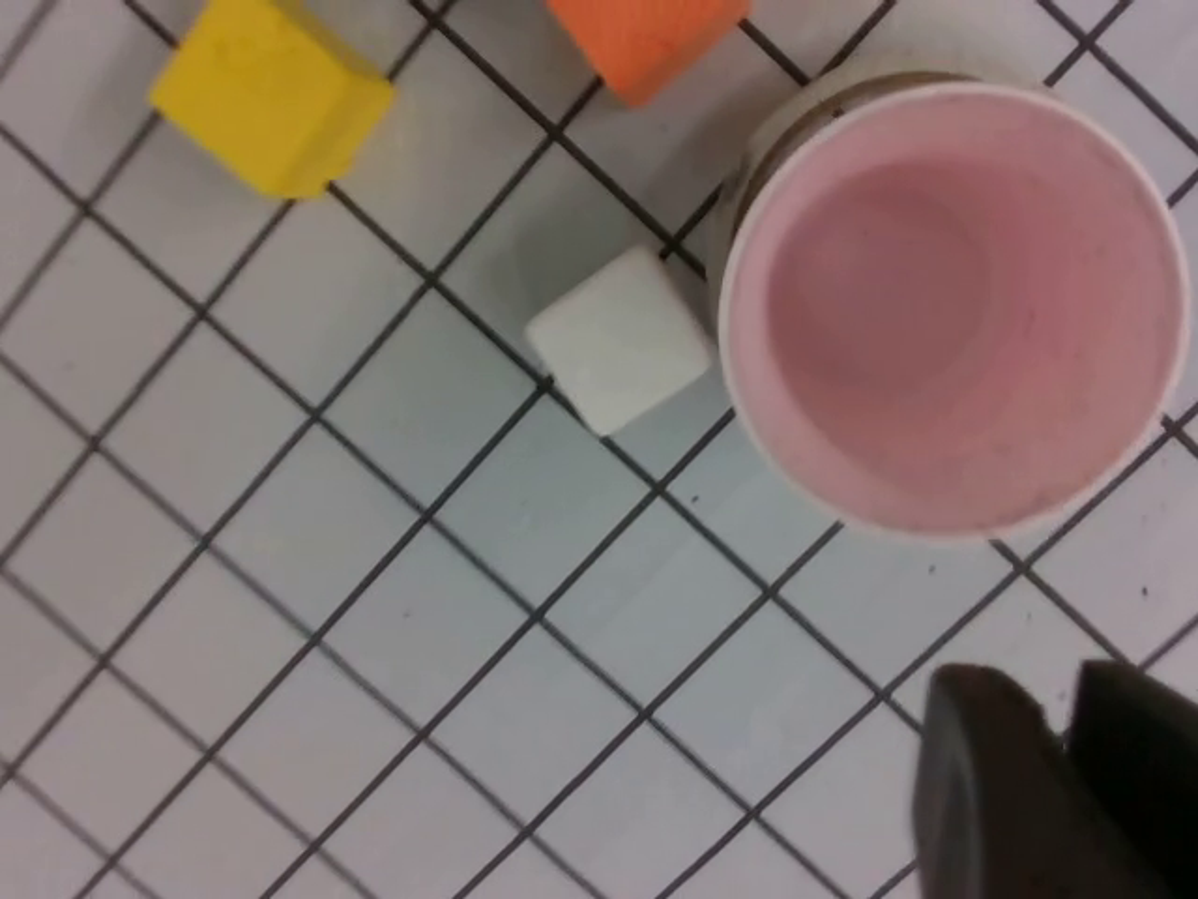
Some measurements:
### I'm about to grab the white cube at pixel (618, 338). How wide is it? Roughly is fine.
3 cm

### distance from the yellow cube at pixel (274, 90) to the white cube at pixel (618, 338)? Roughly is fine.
9 cm

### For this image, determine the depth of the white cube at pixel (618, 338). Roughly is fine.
26 cm

